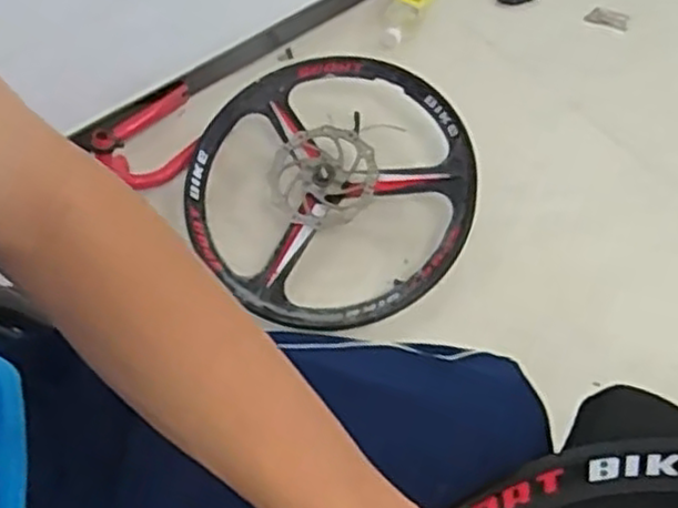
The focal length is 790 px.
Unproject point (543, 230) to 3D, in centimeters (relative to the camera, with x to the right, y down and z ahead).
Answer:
(30.5, -3.6, 119.4)

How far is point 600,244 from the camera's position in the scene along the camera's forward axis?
1.175 metres

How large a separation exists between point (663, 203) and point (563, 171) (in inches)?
5.83

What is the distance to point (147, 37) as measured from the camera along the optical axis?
1.196 metres

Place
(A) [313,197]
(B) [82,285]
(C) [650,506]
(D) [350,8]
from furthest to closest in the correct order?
(D) [350,8] > (A) [313,197] > (C) [650,506] > (B) [82,285]

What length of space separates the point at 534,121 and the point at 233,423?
1.010 m

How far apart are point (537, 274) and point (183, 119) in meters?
0.619

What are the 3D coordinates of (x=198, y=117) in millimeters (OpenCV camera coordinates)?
(-234, -227, 1306)

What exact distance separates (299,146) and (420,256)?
0.235m

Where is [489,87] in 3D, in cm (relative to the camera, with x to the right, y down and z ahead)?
(24.3, -27.0, 128.6)

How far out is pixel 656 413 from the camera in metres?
0.550

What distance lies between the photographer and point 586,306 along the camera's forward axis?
1.157m

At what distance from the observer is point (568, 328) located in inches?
45.40

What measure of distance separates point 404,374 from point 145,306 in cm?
22.6

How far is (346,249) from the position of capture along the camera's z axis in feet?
3.854

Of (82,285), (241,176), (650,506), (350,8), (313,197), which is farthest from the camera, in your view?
(350,8)

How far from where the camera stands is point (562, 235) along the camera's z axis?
1190 millimetres

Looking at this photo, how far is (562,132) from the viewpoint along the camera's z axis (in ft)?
4.020

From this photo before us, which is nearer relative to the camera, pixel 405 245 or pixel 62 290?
pixel 62 290

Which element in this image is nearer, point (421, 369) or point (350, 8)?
point (421, 369)

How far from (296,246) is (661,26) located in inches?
29.88

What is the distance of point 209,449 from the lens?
14.03 inches

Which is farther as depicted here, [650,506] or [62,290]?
[650,506]
